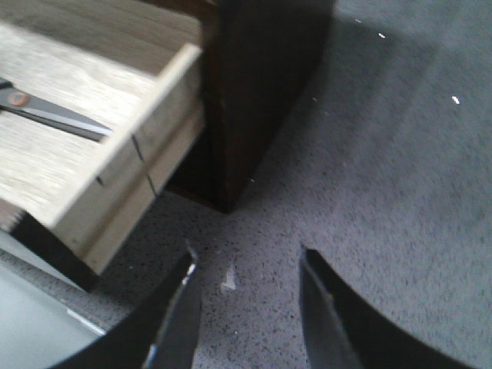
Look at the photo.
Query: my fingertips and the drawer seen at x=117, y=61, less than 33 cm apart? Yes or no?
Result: Yes.
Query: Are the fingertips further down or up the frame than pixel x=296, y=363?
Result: Up.
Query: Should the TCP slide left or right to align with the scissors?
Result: Left.
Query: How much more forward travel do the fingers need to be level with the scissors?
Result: 15.5 cm.
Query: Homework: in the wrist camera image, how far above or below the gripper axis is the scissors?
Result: Up 2.9 cm.
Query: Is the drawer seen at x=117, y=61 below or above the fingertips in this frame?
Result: Above.
